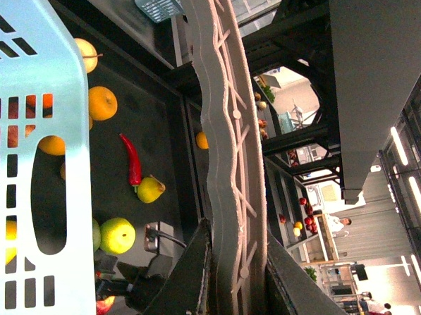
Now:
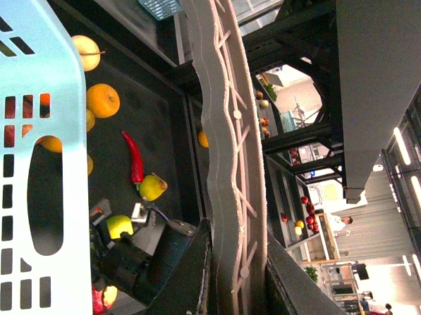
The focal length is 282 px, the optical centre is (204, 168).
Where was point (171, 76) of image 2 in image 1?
[168, 78]
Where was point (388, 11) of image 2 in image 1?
[381, 14]
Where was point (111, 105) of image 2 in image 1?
[109, 107]
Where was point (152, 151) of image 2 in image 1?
[150, 153]
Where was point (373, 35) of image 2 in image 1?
[367, 38]
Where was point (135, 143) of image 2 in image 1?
[132, 145]
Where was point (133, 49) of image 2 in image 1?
[131, 52]
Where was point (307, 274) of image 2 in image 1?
on the gripper
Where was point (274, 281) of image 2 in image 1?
on the gripper
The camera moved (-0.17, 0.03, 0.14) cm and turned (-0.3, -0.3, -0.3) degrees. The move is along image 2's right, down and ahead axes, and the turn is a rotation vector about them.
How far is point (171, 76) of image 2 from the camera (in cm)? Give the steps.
In image 1: (168, 78)
Lens distortion: small
Corrected for the turn = (168, 78) rotated by (0.3, 0.3, 0.3) degrees = (170, 76)
Shift in x = 170 − 171 = -1 px, too small to triangulate
Depth by eye ≈ 97.6 cm
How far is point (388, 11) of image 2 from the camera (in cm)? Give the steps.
In image 1: (381, 14)
Lens distortion: small
Corrected for the turn = (381, 14) rotated by (0.3, 0.3, 0.3) degrees = (384, 13)
Shift in x = 384 − 388 = -4 px, too small to triangulate
Depth by eye ≈ 25.7 cm
